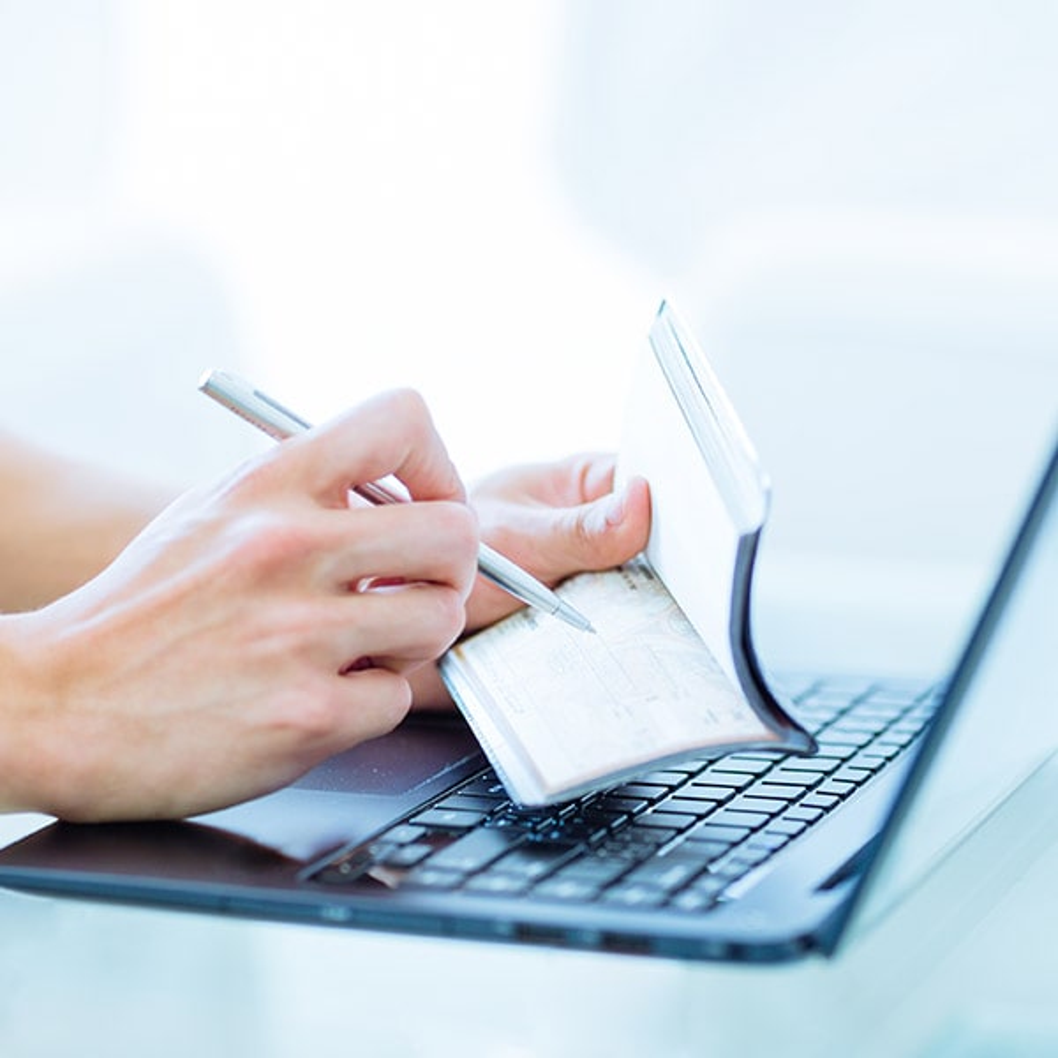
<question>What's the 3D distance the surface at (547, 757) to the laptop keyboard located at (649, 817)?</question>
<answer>Approximately 48 millimetres.</answer>
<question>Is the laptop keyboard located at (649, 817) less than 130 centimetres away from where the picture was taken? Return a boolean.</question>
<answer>true</answer>
